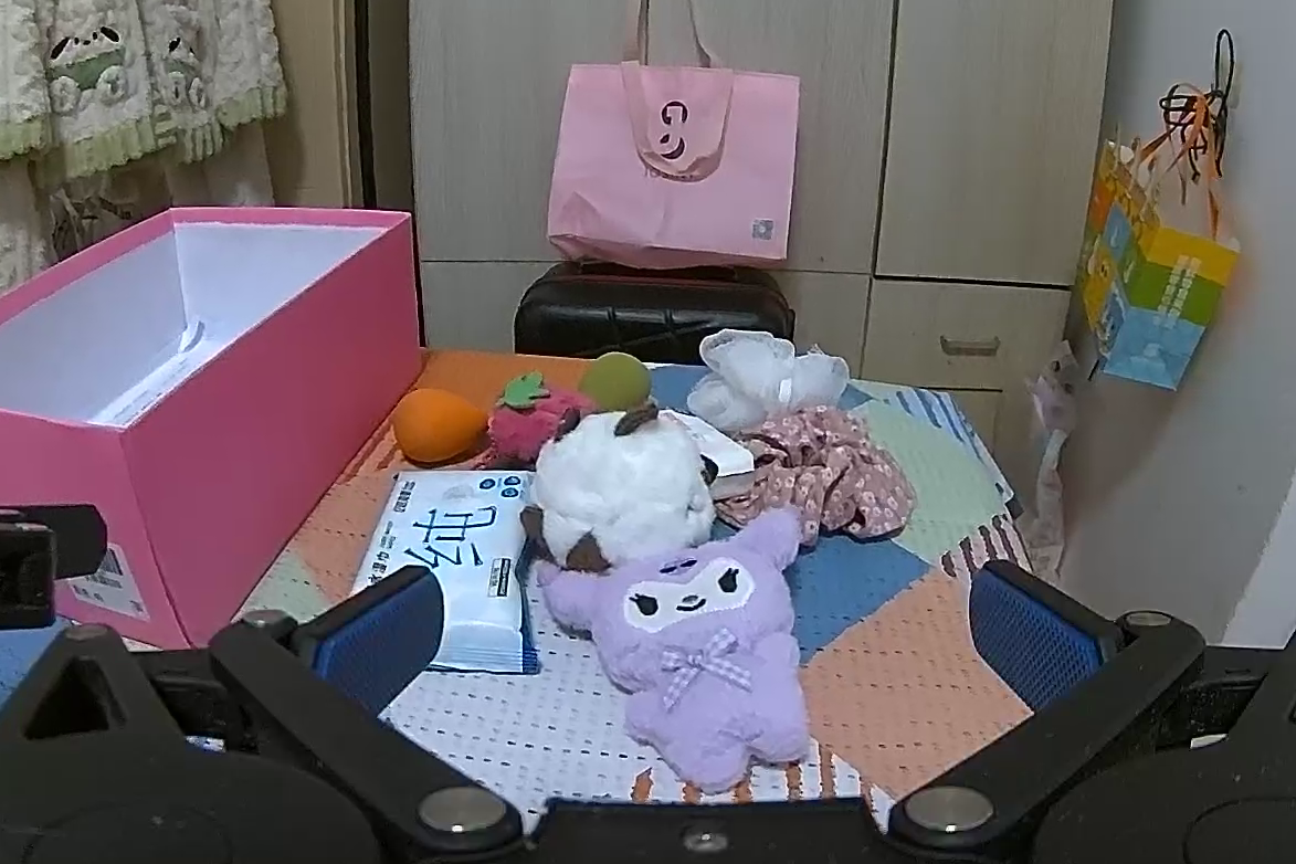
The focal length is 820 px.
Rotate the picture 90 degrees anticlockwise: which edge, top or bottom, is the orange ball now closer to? Bottom.
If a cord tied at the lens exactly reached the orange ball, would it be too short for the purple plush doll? No.
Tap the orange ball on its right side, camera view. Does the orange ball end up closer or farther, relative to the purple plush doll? Farther.
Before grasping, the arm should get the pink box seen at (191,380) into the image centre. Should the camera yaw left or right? Left.
